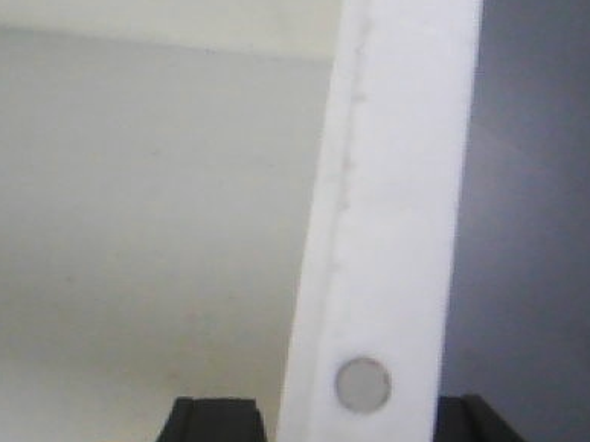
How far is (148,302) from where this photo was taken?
1.011 feet

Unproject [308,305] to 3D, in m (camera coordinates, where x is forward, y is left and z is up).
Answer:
(0.087, -0.002, -0.010)

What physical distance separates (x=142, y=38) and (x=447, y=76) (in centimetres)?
27.4

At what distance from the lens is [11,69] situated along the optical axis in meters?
0.352

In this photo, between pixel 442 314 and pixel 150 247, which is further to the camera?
pixel 150 247

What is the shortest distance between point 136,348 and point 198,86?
11.7 cm

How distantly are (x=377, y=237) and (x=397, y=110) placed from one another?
0.017 meters

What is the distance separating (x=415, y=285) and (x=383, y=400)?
1.3cm

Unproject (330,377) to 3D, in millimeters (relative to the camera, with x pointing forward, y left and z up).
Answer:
(82, -4, -17)

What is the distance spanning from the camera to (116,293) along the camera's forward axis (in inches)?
12.20

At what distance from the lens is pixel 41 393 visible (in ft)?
0.985

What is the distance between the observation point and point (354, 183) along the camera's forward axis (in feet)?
0.295

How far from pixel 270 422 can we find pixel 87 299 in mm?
90

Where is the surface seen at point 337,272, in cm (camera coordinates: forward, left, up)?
(8.6, -0.5, -0.6)

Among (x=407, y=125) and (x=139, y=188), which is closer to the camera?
(x=407, y=125)

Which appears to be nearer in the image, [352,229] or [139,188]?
[352,229]

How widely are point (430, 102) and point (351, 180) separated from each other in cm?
1.4

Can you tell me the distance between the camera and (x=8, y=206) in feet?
1.078

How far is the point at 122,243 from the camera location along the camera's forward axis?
31.6cm

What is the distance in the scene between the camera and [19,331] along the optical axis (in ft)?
1.023

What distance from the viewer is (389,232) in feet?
0.287
